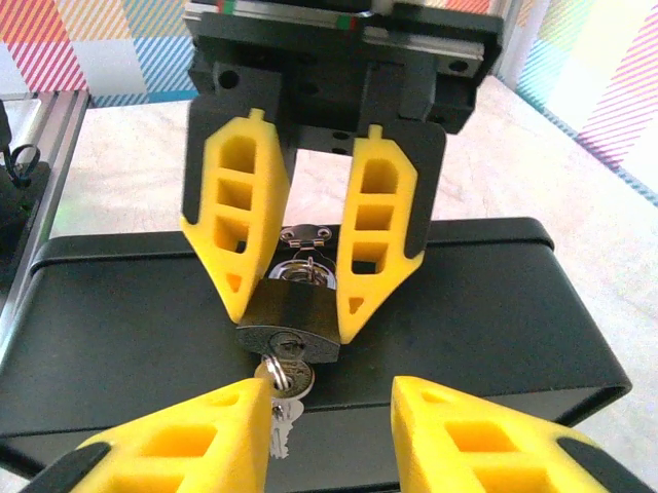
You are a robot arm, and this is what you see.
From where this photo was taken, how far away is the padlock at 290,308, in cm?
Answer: 12.7 centimetres
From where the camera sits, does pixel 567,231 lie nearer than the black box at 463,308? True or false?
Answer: False
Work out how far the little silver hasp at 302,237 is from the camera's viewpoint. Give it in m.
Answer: 0.177 metres
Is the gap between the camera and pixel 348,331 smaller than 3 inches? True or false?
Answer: False
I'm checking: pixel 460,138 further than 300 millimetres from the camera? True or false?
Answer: True
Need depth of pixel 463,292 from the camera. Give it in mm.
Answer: 169 millimetres
